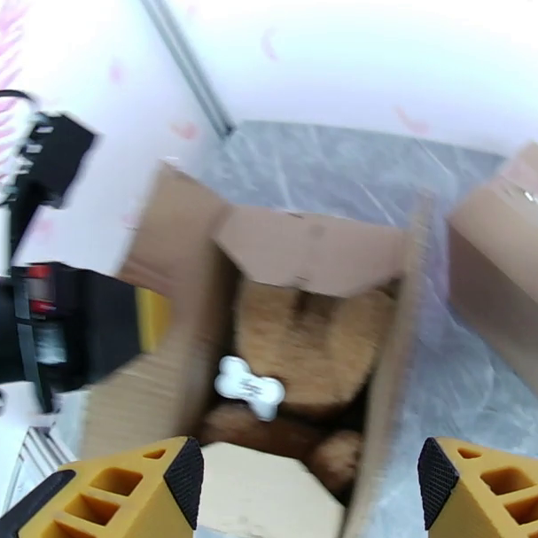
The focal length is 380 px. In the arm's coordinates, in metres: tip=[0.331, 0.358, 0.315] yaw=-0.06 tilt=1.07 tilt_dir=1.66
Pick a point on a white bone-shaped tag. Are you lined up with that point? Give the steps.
White bone-shaped tag: pixel (236, 382)
Going straight down, the gripper lands at: (392, 470)
Gap right in the image: about -0.099 m
Gap up in the image: about 0.067 m
Image right, in the arm's axes = (cos(yaw), sin(yaw)) = (cos(-0.06), sin(-0.06)) = (0.998, -0.060)
Image up, in the arm's axes = (-sin(yaw), cos(yaw)) = (0.060, 0.998)
Move = gap right * image right + gap up * image up = -0.099 * (0.998, -0.060) + 0.067 * (0.060, 0.998) = (-0.095, 0.073) m
New position = tip + move = (0.331, 0.358) + (-0.095, 0.073) = (0.236, 0.431) m
Distance to move = sqrt((-0.095)^2 + 0.073^2) = 0.120 m
Lined up (within 0.02 m)? 0.120 >= 0.02, so no
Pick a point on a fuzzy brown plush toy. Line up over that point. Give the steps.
Fuzzy brown plush toy: pixel (309, 341)
Going straight down, the gripper lands at: (392, 470)
Gap right in the image: about -0.043 m
Gap up in the image: about 0.095 m
Image right, in the arm's axes = (cos(yaw), sin(yaw)) = (cos(-0.06), sin(-0.06)) = (0.998, -0.060)
Image up, in the arm's axes = (-sin(yaw), cos(yaw)) = (0.060, 0.998)
Move = gap right * image right + gap up * image up = -0.043 * (0.998, -0.060) + 0.095 * (0.060, 0.998) = (-0.037, 0.097) m
New position = tip + move = (0.331, 0.358) + (-0.037, 0.097) = (0.294, 0.455) m
Distance to move = sqrt((-0.037)^2 + 0.097^2) = 0.104 m
Lined up already (within 0.02 m)? 0.104 >= 0.02, so no
